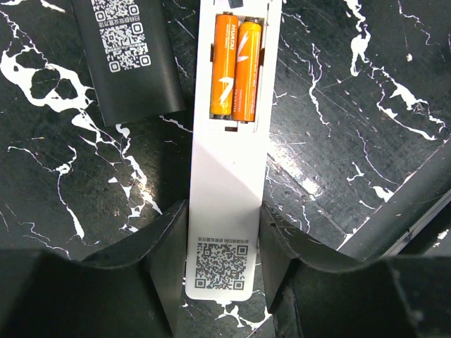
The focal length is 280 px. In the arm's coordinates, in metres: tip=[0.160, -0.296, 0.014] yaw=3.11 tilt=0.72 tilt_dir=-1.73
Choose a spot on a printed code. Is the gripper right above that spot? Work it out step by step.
Printed code: at (220, 262)
Spot straight below the gripper: (222, 207)
Offset right in the image: about -0.003 m
Offset up in the image: about -0.023 m
Image right, in the arm's axes = (cos(yaw), sin(yaw)) = (cos(3.11), sin(3.11)) = (-1.000, 0.032)
Image up, in the arm's axes = (-sin(yaw), cos(yaw)) = (-0.032, -1.000)
Move = offset right * image right + offset up * image up = -0.003 * (-1.000, 0.032) + (-0.023) * (-0.032, -1.000) = (0.004, 0.023) m
New position = tip + move = (0.160, -0.296) + (0.004, 0.023) = (0.164, -0.273) m
Length of the move = sqrt(0.004^2 + 0.023^2) = 0.023 m
Lined up (within 0.02 m)? 0.023 >= 0.02, so no
